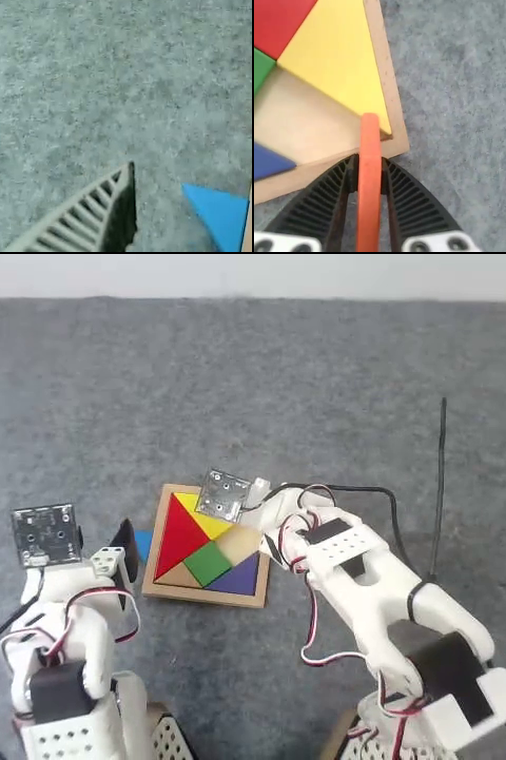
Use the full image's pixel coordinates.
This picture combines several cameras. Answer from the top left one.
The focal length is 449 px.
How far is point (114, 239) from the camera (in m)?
0.103
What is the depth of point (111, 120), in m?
0.250
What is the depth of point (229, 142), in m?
0.243
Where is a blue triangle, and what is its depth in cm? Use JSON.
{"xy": [223, 219], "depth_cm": 21.2}
